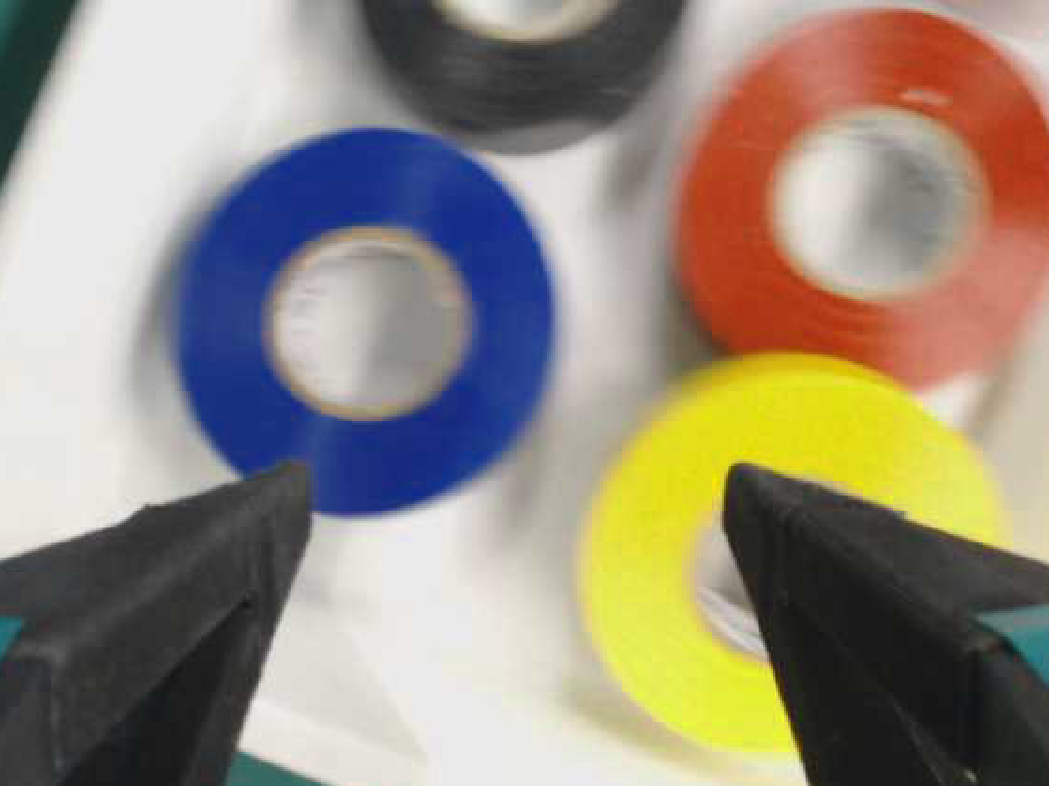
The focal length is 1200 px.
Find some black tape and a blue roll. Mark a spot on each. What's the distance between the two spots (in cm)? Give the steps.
Black tape: pixel (478, 83), depth ≈ 21.6 cm
Blue roll: pixel (361, 177), depth ≈ 22.3 cm
Offset in the image plane ≈ 2.7 cm
Depth offset = 22.3 - 21.6 = 0.7 cm
Straight-line distance = √(offset in the image plane² + depth offset²) = √(2.7² + 0.7²) = 2.8 cm
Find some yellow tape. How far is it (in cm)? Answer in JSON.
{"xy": [805, 414], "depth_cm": 20.7}
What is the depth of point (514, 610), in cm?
23.8
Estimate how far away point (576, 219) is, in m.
0.23
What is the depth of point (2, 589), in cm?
11.0
